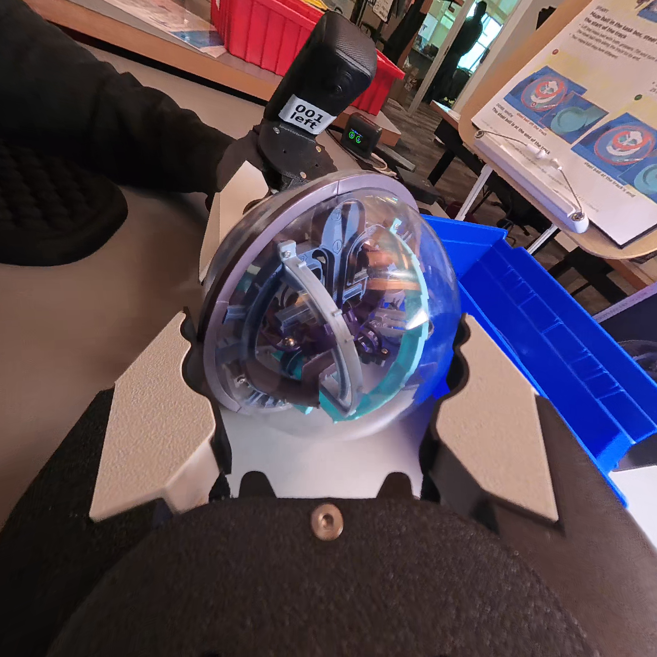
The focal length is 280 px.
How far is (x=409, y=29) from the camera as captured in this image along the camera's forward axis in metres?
2.622

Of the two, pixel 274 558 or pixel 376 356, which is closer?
pixel 274 558

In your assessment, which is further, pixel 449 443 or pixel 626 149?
pixel 626 149

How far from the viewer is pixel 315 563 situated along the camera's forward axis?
0.146 feet

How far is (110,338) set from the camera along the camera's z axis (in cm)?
20.1

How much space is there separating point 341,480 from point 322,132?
0.703m

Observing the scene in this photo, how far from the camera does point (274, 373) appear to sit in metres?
0.125

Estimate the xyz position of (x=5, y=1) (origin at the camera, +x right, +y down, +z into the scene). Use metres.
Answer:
(-0.248, -0.251, 0.212)

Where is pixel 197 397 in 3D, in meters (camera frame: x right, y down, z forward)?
(-0.037, 0.020, 0.079)

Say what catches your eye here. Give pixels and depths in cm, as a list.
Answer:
- dark sleeve [107, 125]: 25.3 cm
- worktop [81, 320]: 20.0 cm
- pale arched track [320, 302]: 11.1 cm

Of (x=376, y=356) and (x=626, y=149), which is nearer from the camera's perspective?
(x=376, y=356)

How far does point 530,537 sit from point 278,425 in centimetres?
11.1

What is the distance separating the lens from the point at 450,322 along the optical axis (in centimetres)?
13.3

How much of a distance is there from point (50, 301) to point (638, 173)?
0.595 meters

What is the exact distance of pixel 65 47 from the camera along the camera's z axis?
23.3cm

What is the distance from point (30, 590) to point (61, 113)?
0.355m

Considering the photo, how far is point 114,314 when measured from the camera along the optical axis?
212mm

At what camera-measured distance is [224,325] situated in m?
0.120
